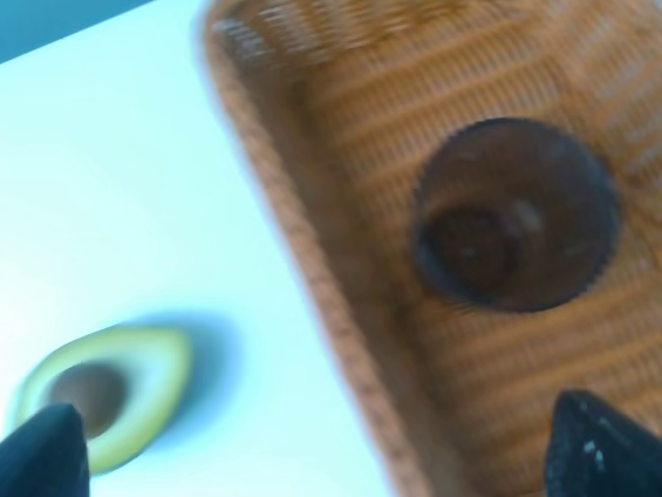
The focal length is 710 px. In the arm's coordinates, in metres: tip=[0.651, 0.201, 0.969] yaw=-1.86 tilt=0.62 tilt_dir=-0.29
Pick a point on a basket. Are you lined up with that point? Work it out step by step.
Basket: at (299, 258)
Going straight down, the gripper lands at: (298, 411)
Gap right in the image: about 0.001 m
Gap up in the image: about 0.064 m
Image right, in the arm's axes = (cos(yaw), sin(yaw)) = (cos(-1.86), sin(-1.86)) = (-0.285, -0.958)
Image up, in the arm's axes = (-sin(yaw), cos(yaw)) = (0.958, -0.285)
Move = gap right * image right + gap up * image up = 0.001 * (-0.285, -0.958) + 0.064 * (0.958, -0.285) = (0.061, -0.019) m
Target = tip + move = (0.651, 0.201) + (0.061, -0.019) = (0.712, 0.182) m
Distance to move = sqrt(0.061^2 + (-0.019)^2) = 0.064 m
Lined up (within 0.02 m)? 0.064 >= 0.02, so no
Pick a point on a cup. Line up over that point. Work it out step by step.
Cup: at (516, 212)
Going straight down, the gripper lands at: (298, 411)
Gap right in the image: about 0.106 m
Gap up in the image: about 0.092 m
Image right, in the arm's axes = (cos(yaw), sin(yaw)) = (cos(-1.86), sin(-1.86)) = (-0.285, -0.958)
Image up, in the arm's axes = (-sin(yaw), cos(yaw)) = (0.958, -0.285)
Move = gap right * image right + gap up * image up = 0.106 * (-0.285, -0.958) + 0.092 * (0.958, -0.285) = (0.058, -0.128) m
Target = tip + move = (0.651, 0.201) + (0.058, -0.128) = (0.709, 0.073) m
Distance to move = sqrt(0.058^2 + (-0.128)^2) = 0.141 m
Already lined up (within 0.02 m)? 0.141 >= 0.02, so no
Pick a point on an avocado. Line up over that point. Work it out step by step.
Avocado: at (106, 392)
Going straight down, the gripper lands at: (298, 411)
Gap right in the image: about -0.087 m
Gap up in the image: about 0.009 m
Image right, in the arm's axes = (cos(yaw), sin(yaw)) = (cos(-1.86), sin(-1.86)) = (-0.285, -0.958)
Image up, in the arm's axes = (-sin(yaw), cos(yaw)) = (0.958, -0.285)
Move = gap right * image right + gap up * image up = -0.087 * (-0.285, -0.958) + 0.009 * (0.958, -0.285) = (0.033, 0.081) m
Target = tip + move = (0.651, 0.201) + (0.033, 0.081) = (0.684, 0.282) m
Distance to move = sqrt(0.033^2 + 0.081^2) = 0.087 m
Already lined up (within 0.02 m)? 0.087 >= 0.02, so no
